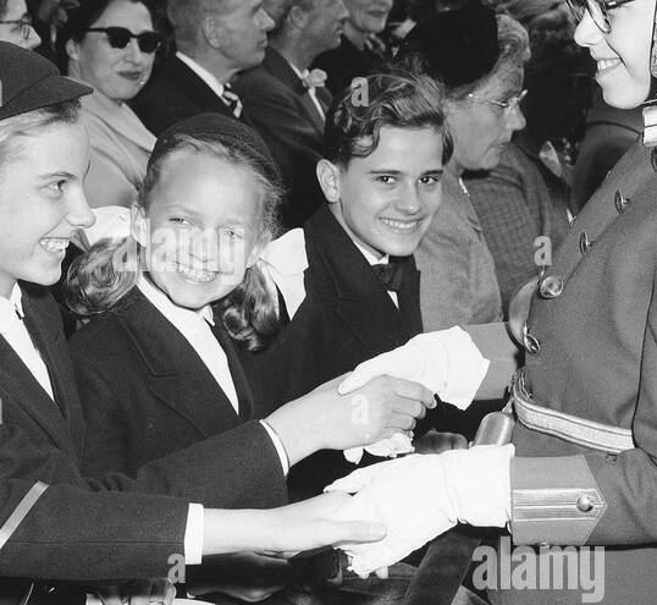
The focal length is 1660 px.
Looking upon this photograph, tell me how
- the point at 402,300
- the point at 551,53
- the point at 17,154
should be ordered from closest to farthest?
the point at 17,154
the point at 402,300
the point at 551,53

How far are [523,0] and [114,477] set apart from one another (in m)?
4.65

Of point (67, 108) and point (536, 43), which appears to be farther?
point (536, 43)

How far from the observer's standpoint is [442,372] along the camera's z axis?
3.44 metres

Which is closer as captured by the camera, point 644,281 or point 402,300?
point 644,281

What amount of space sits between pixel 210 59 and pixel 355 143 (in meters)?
2.62

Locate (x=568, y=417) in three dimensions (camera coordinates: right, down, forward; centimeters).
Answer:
(37, 18, 263)

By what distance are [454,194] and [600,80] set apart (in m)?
2.51

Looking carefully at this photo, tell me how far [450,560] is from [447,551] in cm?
4

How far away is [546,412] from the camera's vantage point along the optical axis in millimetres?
2664

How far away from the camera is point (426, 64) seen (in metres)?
5.42

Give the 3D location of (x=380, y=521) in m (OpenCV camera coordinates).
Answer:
(0.08, 0.34, 2.63)

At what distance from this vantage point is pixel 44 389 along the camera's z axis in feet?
10.2

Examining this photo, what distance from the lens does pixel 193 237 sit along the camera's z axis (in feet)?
12.0

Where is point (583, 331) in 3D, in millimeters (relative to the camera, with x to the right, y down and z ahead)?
(394, 46, 2632)

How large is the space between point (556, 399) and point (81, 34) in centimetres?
376

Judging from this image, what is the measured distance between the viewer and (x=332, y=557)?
2.95 meters

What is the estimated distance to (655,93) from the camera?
2.67 meters

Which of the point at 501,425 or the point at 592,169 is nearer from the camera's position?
the point at 501,425

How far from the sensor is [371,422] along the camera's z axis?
304 cm

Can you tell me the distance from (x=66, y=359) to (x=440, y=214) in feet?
6.61

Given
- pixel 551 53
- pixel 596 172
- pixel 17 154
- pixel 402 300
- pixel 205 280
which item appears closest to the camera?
pixel 17 154

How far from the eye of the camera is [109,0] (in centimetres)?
607
